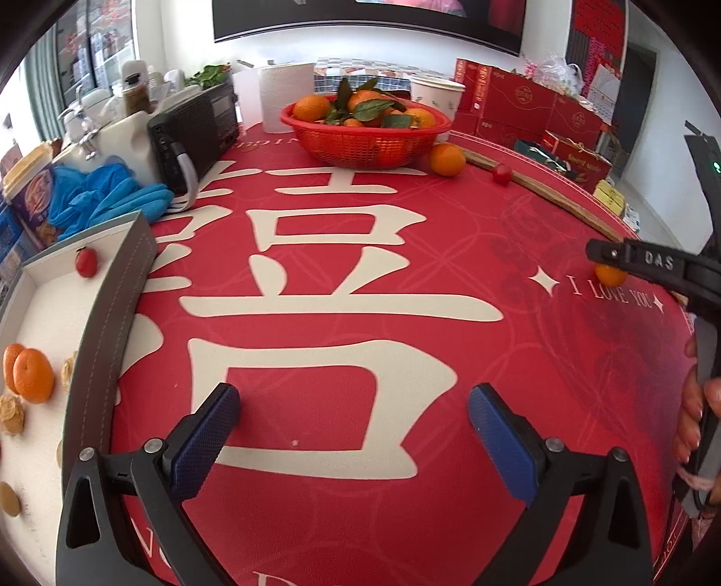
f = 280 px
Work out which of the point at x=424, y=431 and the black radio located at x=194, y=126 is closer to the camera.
point at x=424, y=431

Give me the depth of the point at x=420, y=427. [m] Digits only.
0.106

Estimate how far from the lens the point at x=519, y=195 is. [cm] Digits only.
22.7

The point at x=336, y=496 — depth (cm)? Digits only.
8.9

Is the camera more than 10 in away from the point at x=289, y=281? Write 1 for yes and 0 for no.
0

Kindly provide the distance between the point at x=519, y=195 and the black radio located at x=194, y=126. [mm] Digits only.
327

